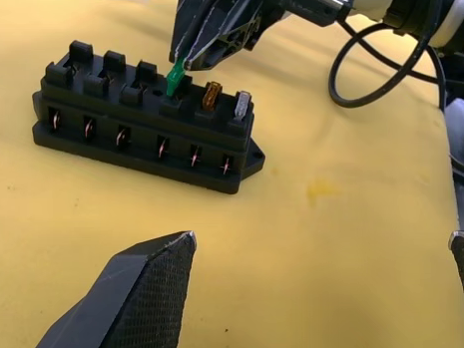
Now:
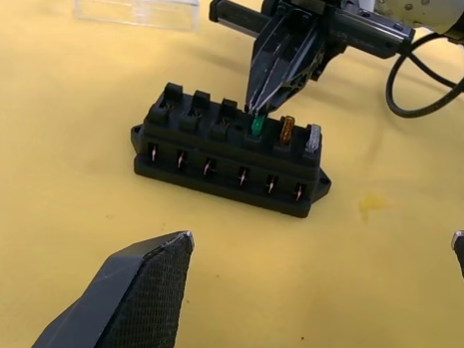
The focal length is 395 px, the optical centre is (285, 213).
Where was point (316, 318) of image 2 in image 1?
[232, 308]
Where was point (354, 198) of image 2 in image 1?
[294, 180]
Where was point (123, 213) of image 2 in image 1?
[11, 185]
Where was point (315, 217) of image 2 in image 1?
[247, 195]
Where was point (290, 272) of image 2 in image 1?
[208, 256]
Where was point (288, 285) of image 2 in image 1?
[204, 270]
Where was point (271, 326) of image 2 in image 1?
hidden
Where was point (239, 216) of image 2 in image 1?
[156, 193]
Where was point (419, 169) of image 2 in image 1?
[370, 153]
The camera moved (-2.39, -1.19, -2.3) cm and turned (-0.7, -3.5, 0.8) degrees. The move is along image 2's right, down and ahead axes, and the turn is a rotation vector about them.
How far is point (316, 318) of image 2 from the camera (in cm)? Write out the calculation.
In image 1: (232, 308)
Lens distortion: small
With the camera's turn undone = (232, 308) rotated by (0.7, 3.5, -0.8) degrees = (258, 303)
Disparity in x = 258 − 316 = -58 px
Pixels from centre = 258 − 285 = -27 px
Depth = (focal length × move right − pixels from centre × move ahead) / disparity = (395 × (-2.39) − (-27) × (-2.3)) / (-58) = (-944.05 − 62.1) / (-58) = -1006.15 / (-58) = 17.3 cm
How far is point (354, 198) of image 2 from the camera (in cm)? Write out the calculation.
In image 1: (294, 180)
Lens distortion: small
With the camera's turn undone = (294, 180) rotated by (0.7, 3.5, -0.8) degrees = (318, 175)
Disparity in x = 318 − 354 = -36 px
Pixels from centre = 318 − 285 = 33 px
Depth = (focal length × move right − pixels from centre × move ahead) / disparity = (395 × (-2.39) − 33 × (-2.3)) / (-36) = (-944.05 − (-75.9)) / (-36) = -868.15 / (-36) = 24.1 cm
